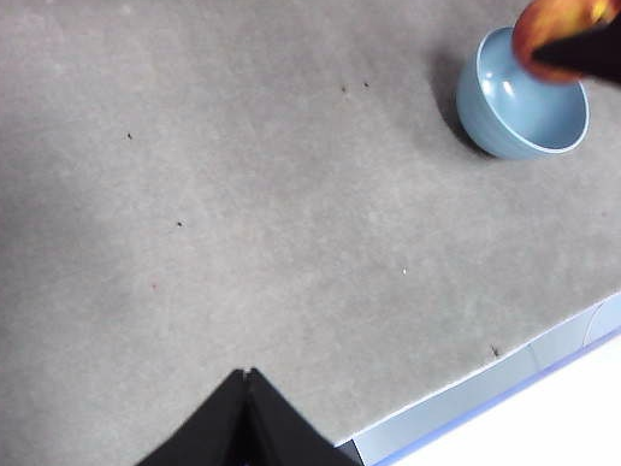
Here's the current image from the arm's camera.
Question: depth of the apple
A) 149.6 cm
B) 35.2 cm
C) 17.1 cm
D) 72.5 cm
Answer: B) 35.2 cm

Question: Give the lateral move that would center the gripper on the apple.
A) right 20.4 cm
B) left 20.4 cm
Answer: A) right 20.4 cm

